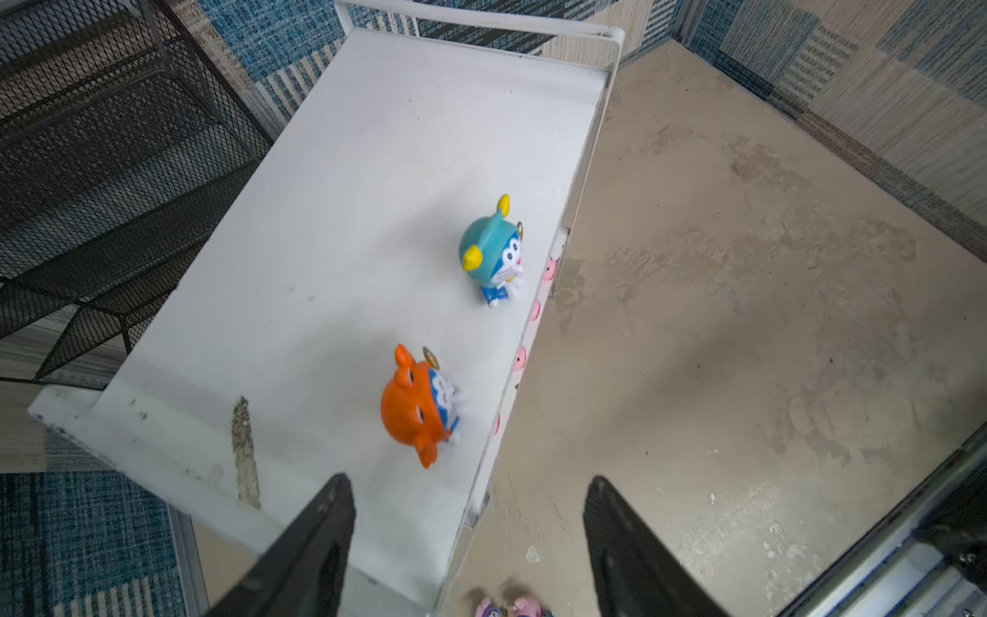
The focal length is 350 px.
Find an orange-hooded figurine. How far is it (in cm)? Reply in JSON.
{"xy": [414, 409], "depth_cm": 11.8}
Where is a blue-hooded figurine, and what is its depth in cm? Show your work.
Location: (489, 251)
Edges: (477, 219), (518, 278)
Apparent size = √((518 − 477)² + (278 − 219)²) = 72 px
Physical size ≈ 3.0 cm
Depth = focal length × physical size ÷ apparent size = 350 × 3.0 ÷ 72 = 14.6 cm
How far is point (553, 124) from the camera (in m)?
0.214
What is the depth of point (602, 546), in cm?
8.4
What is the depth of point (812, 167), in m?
0.564
